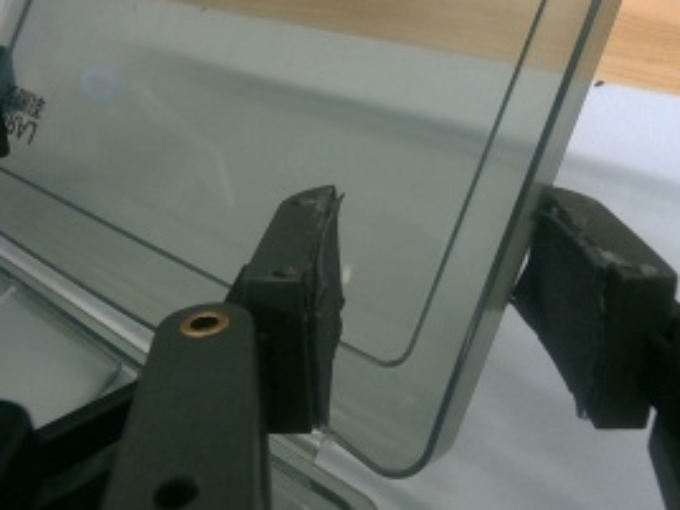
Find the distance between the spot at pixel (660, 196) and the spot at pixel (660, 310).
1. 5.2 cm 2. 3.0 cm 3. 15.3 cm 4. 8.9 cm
4
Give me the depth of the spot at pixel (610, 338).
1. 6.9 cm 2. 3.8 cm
1
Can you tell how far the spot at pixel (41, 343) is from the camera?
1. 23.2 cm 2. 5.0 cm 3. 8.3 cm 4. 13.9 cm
4
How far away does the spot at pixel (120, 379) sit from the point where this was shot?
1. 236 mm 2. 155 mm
2
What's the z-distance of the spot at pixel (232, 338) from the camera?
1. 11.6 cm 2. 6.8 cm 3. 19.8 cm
2
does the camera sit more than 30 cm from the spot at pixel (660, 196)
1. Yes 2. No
2
